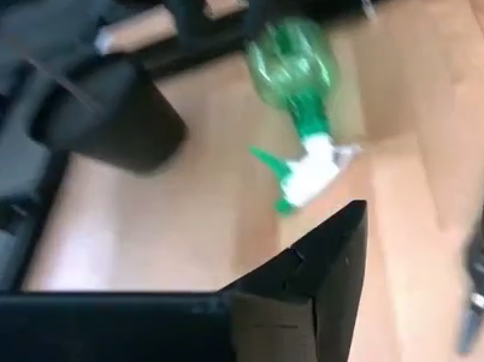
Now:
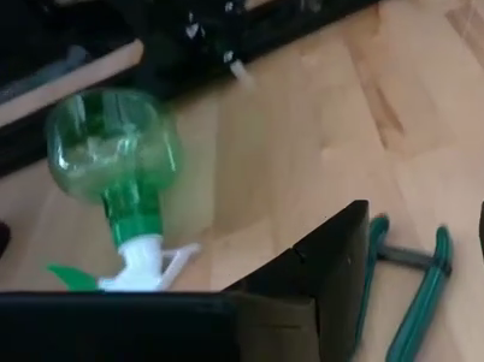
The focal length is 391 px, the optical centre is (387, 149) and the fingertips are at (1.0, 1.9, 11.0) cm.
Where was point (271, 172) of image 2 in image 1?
[410, 98]
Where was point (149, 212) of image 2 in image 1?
[323, 117]
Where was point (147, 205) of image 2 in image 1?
[321, 111]
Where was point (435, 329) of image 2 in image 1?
out of view
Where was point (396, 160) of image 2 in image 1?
out of view
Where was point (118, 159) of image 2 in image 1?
[300, 74]
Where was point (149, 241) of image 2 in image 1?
[325, 138]
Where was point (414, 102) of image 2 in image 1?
out of view
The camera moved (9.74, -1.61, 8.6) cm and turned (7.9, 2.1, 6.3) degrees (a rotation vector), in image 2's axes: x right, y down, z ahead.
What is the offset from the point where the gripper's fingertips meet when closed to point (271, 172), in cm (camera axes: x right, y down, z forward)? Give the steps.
Same point in image 1: (410, 98)
Lens distortion: small
Without the rotation = (410, 98) rotated by (-7.9, -2.1, -6.3) degrees = (393, 151)
Shift in x = 393 - 271 = 122 px
Pixels from centre = 393 - 387 = 6 px
Depth = (focal length * move right - pixels from centre * move ahead) / shift = (391 * 9.74 - 6 * 8.6) / 122 = (3808.34 - 51.6) / 122 = 3756.74 / 122 = 30.8 cm
Right of the camera = (x - centre x) * depth / focal length = (271 - 387) * 30.8 / 391 = -9.1 cm
Down from the camera = (y - centre y) * depth / focal length = (172 - 149) * 30.8 / 391 = 1.8 cm
Offset = (right, down, depth) - fingertips = (-9.1, 1.8, 30.8) - (1.0, 1.9, 11.0) = (-10.1, -0.1, 19.8) cm
Between the fingers? no
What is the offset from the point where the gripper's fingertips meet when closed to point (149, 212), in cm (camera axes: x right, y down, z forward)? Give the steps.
Same point in image 1: (323, 117)
Lens distortion: small
Without the rotation = (323, 117) rotated by (-7.9, -2.1, -6.3) degrees = (308, 179)
Shift in x = 308 - 149 = 159 px
Pixels from centre = 308 - 387 = -79 px
Depth = (focal length * move right - pixels from centre * move ahead) / shift = (391 * 9.74 - (-79) * 8.6) / 159 = (3808.34 - (-679.4)) / 159 = 4487.74 / 159 = 28.2 cm
Right of the camera = (x - centre x) * depth / focal length = (149 - 387) * 28.2 / 391 = -17.2 cm
Down from the camera = (y - centre y) * depth / focal length = (212 - 149) * 28.2 / 391 = 4.5 cm
Offset = (right, down, depth) - fingertips = (-17.2, 4.5, 28.2) - (1.0, 1.9, 11.0) = (-18.2, 2.6, 17.2) cm
Between the fingers? no
